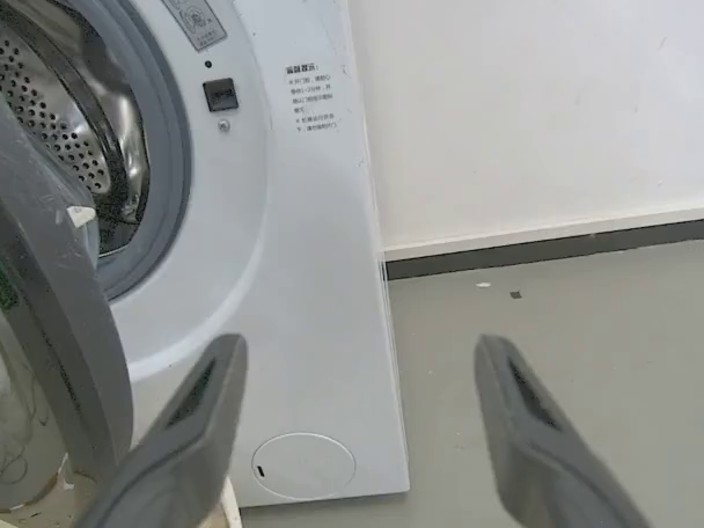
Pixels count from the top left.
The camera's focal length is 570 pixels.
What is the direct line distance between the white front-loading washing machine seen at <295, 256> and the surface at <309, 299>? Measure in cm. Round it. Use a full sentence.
distance from the white front-loading washing machine seen at <295, 256> to the surface at <309, 299> is roughly 4 cm
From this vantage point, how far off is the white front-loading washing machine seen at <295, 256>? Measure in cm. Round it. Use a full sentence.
From the lens, the white front-loading washing machine seen at <295, 256> is about 49 cm away.
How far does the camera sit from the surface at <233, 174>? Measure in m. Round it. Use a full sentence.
The camera sees the surface at <233, 174> at a depth of 0.47 m.
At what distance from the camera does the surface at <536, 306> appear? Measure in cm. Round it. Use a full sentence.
The surface at <536, 306> lies at roughly 98 cm from the camera.
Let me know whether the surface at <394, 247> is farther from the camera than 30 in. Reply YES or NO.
YES
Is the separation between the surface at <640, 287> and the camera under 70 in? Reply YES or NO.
YES
